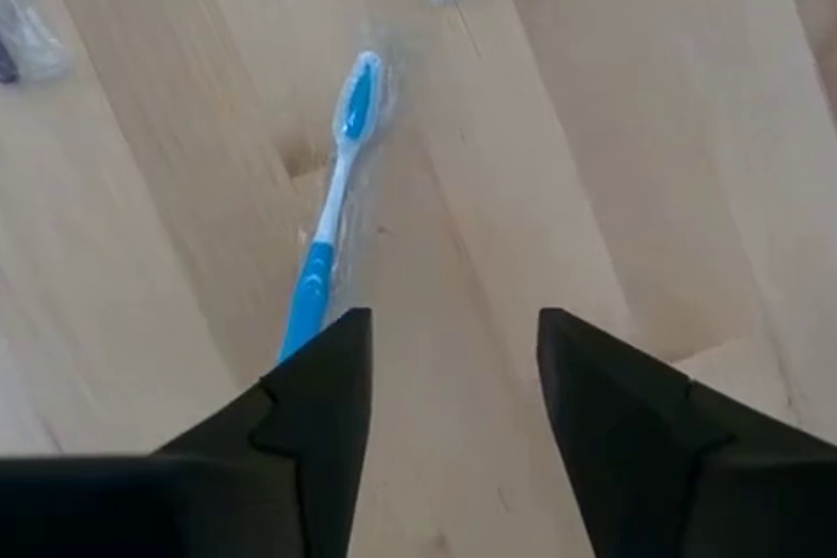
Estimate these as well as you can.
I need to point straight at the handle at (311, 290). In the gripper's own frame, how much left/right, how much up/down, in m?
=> Left: 0.044 m; down: 0.031 m.
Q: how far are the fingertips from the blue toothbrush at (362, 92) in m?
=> Roughly 0.099 m.
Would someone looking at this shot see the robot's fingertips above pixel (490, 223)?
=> No.
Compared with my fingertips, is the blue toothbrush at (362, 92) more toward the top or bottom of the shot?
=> Top.
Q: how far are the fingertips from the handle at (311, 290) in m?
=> Roughly 0.097 m.
